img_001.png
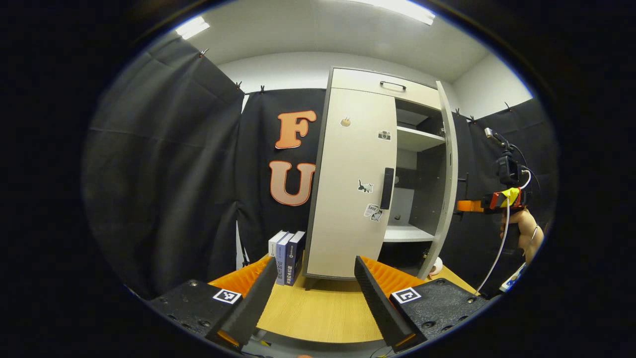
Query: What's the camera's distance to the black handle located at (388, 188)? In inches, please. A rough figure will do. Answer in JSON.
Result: {"value_in": 18}
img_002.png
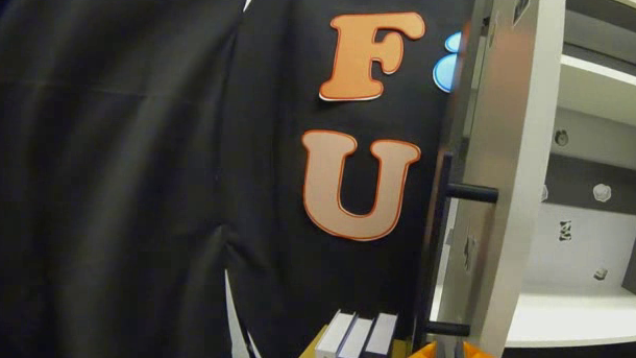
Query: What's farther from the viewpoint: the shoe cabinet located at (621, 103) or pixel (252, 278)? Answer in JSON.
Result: {"value": "pixel (252, 278)"}
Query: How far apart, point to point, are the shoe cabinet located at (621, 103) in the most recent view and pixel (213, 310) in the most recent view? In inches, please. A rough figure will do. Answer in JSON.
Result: {"value_in": 46}
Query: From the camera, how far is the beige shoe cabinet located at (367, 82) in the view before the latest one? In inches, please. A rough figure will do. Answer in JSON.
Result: {"value_in": 20}
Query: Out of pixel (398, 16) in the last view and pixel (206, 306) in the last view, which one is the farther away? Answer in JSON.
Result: {"value": "pixel (206, 306) in the last view"}
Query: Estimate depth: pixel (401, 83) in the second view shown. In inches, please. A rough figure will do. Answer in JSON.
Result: {"value_in": 30}
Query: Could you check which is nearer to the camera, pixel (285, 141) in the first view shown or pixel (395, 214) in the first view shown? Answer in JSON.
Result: {"value": "pixel (395, 214) in the first view shown"}
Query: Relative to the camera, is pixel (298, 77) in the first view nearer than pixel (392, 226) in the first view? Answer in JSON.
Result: {"value": false}
